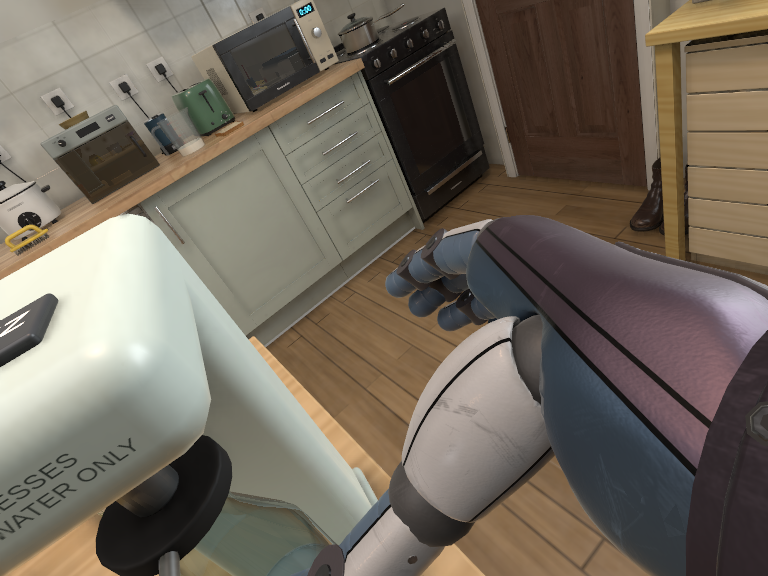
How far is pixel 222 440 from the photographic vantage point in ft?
0.985

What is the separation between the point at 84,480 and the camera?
147mm

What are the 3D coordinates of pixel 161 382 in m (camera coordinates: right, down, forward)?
(-0.076, 0.032, 0.153)

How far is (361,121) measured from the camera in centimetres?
208.0

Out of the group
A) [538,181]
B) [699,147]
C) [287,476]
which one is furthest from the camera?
[538,181]

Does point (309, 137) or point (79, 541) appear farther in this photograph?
point (309, 137)

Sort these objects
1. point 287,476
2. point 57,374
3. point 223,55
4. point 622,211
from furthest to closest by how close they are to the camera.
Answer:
point 622,211
point 223,55
point 287,476
point 57,374

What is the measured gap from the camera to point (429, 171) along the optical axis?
2.349 metres

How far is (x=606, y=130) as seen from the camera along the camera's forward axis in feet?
6.373

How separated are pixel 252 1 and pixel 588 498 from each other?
266.5cm

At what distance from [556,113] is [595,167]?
311 millimetres

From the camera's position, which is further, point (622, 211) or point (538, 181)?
point (538, 181)

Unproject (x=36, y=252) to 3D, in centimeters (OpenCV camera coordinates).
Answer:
(-115.4, -11.8, 148.2)

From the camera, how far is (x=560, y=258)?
82mm

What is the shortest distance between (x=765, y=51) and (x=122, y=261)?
141.2cm

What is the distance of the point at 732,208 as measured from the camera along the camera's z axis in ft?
4.317

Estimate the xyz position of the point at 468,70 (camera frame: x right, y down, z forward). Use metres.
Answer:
(0.461, -1.187, 2.437)

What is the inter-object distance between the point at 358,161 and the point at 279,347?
3.162 feet

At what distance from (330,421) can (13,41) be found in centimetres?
215.5

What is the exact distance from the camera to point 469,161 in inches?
96.78

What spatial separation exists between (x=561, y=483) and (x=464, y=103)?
1910 mm

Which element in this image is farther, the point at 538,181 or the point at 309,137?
the point at 538,181

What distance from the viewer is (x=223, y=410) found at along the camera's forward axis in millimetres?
292
